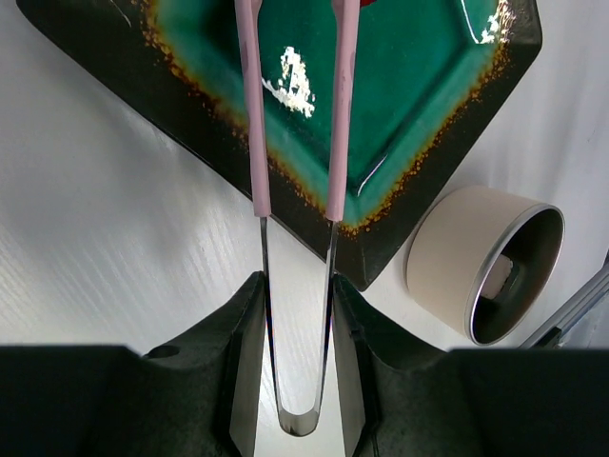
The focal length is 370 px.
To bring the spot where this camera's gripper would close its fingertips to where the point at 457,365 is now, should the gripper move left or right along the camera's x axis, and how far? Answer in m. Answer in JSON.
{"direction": "right", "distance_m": 0.017}

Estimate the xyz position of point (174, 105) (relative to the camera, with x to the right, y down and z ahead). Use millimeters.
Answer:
(-48, -46, 135)

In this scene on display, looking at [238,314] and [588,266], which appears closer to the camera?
[238,314]

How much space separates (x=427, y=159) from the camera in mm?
232

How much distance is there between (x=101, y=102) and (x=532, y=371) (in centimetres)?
15.9

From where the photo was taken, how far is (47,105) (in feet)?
0.43

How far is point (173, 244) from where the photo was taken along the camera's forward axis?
179mm

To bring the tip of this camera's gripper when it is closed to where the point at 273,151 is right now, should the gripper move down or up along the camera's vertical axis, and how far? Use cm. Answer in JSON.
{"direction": "up", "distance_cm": 5.6}

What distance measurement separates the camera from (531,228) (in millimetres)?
301

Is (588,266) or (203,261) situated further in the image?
(588,266)

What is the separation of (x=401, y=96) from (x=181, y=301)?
16.7 cm

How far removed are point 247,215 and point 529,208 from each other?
0.617 ft

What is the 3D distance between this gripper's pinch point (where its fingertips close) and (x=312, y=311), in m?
0.11

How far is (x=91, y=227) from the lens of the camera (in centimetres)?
15.5

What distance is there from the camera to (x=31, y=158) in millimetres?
135

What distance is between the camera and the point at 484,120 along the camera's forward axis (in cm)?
24.1

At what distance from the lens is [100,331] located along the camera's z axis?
0.17m

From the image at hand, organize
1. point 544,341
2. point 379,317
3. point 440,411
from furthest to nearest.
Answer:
point 544,341 > point 379,317 > point 440,411

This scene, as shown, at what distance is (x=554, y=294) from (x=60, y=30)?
0.64 meters

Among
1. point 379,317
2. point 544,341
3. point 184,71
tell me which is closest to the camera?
point 379,317

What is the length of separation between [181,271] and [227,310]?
0.10 m

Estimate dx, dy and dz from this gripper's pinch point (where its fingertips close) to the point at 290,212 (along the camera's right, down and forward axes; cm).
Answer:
(-0.5, -2.9, 3.2)

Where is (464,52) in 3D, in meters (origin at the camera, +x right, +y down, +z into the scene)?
(0.098, -0.111, 0.227)

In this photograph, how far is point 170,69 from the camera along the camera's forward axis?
13.3 cm

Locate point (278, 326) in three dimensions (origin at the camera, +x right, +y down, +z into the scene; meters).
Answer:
(-0.018, 0.061, 0.240)

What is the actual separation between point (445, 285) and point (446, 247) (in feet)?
0.09

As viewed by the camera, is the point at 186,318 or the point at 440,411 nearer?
the point at 440,411
